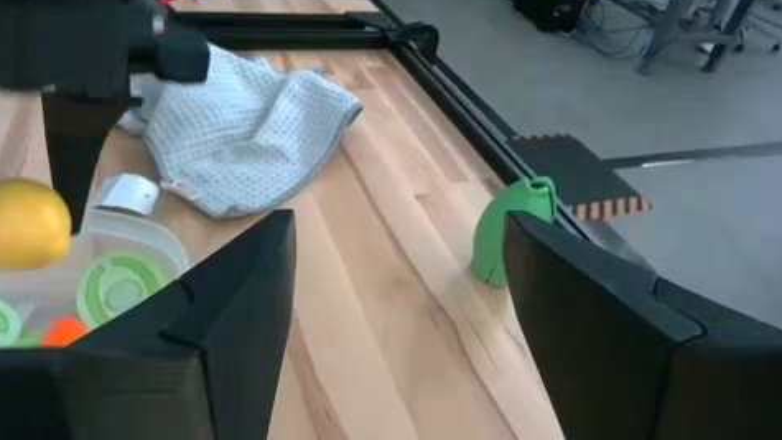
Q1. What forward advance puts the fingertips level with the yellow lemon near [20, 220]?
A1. I'd say 4.4 in.

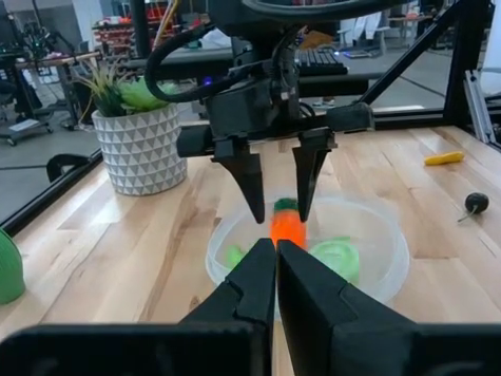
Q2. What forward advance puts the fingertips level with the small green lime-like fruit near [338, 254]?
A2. I'd say 7.4 in.

